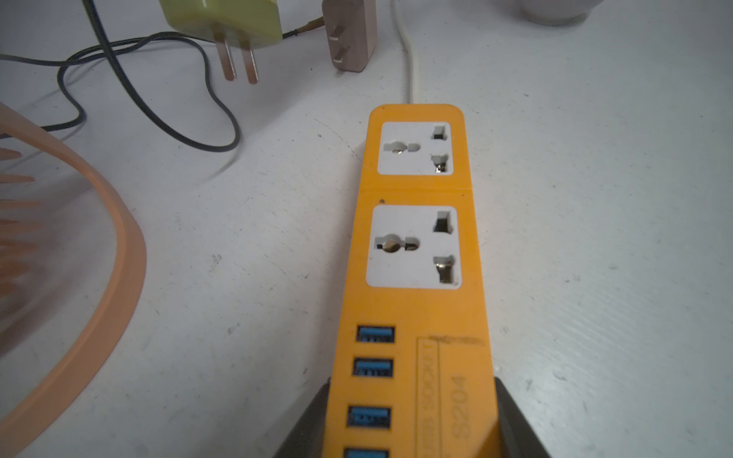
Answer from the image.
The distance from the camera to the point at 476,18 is 0.244 m.
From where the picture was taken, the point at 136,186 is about 0.156 m away.
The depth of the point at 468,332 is 0.086 m.
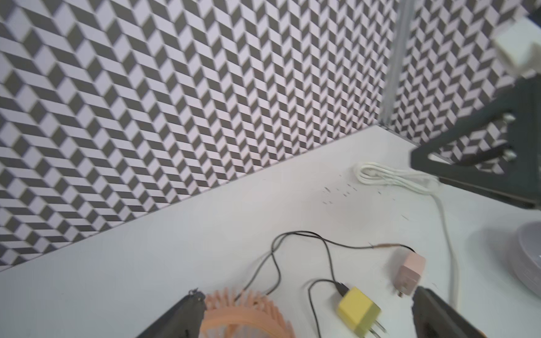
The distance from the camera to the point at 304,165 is 0.536 m.
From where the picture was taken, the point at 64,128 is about 0.375 m away.
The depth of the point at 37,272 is 0.395 m.
